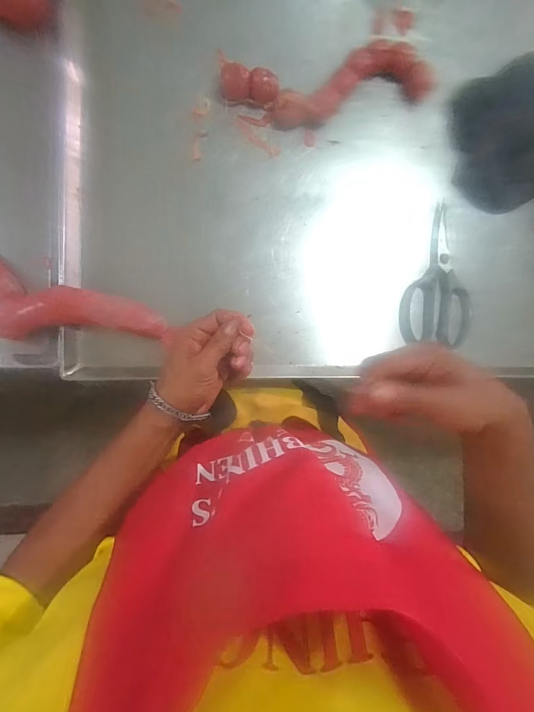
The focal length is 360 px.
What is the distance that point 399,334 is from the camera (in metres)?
0.511

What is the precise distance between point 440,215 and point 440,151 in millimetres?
91

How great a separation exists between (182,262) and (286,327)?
15.6 cm

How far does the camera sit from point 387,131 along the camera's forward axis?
0.503 meters

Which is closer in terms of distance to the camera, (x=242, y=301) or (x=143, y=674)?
(x=143, y=674)

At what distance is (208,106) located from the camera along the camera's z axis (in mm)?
452

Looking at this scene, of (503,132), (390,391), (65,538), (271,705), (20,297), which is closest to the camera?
(271,705)

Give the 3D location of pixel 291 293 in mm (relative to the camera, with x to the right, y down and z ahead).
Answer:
(33, -84, 479)

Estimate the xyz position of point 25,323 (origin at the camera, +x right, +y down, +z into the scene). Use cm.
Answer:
(-26.3, -3.5, 39.2)

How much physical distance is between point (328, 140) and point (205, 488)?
46.4cm

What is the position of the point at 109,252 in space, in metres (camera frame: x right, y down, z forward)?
(-0.185, -0.122, 0.424)

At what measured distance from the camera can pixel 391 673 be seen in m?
0.141

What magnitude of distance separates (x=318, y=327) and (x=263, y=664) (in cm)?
37.9

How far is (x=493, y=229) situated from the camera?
0.540 meters

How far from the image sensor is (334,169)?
0.490 metres

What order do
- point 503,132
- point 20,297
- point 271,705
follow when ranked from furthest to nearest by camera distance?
point 503,132, point 20,297, point 271,705

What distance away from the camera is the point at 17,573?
0.972ft

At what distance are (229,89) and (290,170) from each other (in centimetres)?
11.9

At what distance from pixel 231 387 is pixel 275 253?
0.202 metres

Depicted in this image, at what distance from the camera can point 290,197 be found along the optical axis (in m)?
0.475

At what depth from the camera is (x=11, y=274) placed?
0.414 metres

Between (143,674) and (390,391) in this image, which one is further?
(390,391)

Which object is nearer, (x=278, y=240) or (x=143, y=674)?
(x=143, y=674)
